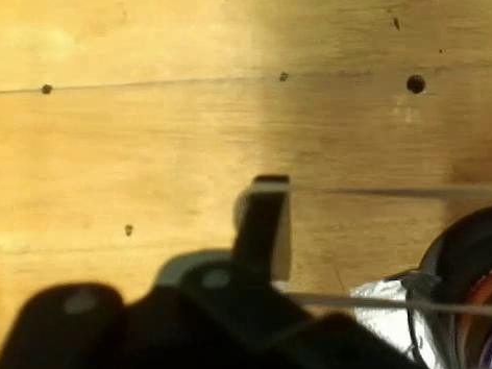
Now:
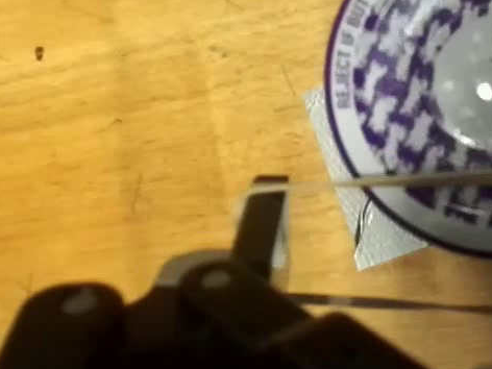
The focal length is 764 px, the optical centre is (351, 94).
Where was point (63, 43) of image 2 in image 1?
[151, 224]
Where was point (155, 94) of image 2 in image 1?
hidden
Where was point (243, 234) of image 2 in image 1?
on the gripper
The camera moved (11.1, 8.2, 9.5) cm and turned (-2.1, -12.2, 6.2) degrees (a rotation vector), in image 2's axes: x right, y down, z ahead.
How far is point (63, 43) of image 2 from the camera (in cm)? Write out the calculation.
In image 1: (151, 224)
Lens distortion: small
Without the rotation = (151, 224) rotated by (2.1, 12.2, -6.2) degrees = (331, 203)
Shift in x = 331 − 63 = 268 px
Pixels from centre = 331 − 351 = -20 px
Depth = (focal length × move right − pixels from centre × move ahead) / shift = (764 × 11.1 − (-20) × 9.5) / 268 = (8480.4 − (-190)) / 268 = 8670.4 / 268 = 32.4 cm
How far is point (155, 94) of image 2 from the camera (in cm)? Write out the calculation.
In image 1: hidden, so can't triangulate
Depth by eye ≈ 31.2 cm
